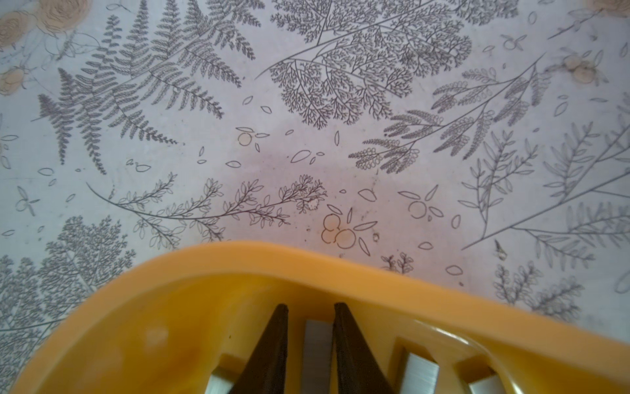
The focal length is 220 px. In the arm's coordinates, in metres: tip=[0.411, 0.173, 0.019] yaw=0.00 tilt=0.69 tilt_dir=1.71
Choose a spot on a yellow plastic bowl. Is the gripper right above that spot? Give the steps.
Yellow plastic bowl: pixel (171, 338)
Spot straight below the gripper: (309, 314)
Error right in the picture ~ -0.043 m
Error up in the picture ~ 0.001 m
Picture right, in the arm's axes = (cos(yaw), sin(yaw)) = (cos(0.00), sin(0.00)) = (1.000, 0.000)
Picture up, in the arm's axes = (-sin(yaw), cos(yaw)) = (0.000, 1.000)
Move = error right * picture right + error up * picture up = -0.043 * (1.000, 0.000) + 0.001 * (0.000, 1.000) = (-0.043, 0.001) m
Goal = tip + move = (0.411, 0.173) + (-0.043, 0.001) = (0.368, 0.174) m
Length of the move = sqrt((-0.043)**2 + 0.001**2) = 0.043 m
Lined up (within 0.02 m)? 0.043 >= 0.02, so no
